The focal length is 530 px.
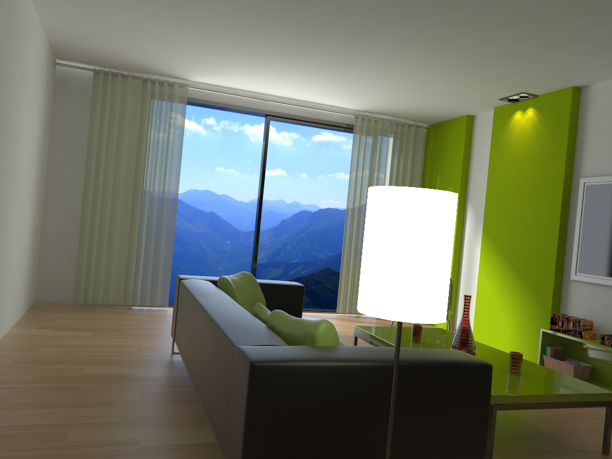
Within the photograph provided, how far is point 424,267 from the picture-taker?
1554 millimetres

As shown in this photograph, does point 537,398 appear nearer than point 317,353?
No

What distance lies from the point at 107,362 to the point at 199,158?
9069 mm

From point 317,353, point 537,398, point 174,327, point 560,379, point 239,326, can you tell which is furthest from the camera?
point 174,327

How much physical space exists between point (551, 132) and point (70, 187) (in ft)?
16.6

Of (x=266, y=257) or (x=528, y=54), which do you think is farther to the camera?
(x=266, y=257)

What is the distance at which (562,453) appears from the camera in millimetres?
2885

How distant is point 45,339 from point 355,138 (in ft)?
14.0

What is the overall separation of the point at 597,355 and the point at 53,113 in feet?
19.2

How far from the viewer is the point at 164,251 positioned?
6.07m

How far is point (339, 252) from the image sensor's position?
1286 cm

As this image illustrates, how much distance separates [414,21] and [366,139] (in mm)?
3099

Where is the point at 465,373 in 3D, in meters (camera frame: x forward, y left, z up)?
(2.08, -0.62, -0.56)

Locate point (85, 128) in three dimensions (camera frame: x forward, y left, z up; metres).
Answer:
(5.87, 2.45, 1.12)

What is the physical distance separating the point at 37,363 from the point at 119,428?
1306 millimetres

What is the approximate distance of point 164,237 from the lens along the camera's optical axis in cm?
606

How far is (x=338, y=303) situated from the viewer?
6854mm

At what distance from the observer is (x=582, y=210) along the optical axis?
4.81 metres

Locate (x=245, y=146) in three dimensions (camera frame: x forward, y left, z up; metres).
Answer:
(12.73, 1.44, 2.00)

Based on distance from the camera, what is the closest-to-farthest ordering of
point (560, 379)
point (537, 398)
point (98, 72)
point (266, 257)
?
point (537, 398), point (560, 379), point (98, 72), point (266, 257)

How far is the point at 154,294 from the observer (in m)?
6.05

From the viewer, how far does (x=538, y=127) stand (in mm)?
5314

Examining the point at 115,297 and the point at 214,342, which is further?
the point at 115,297
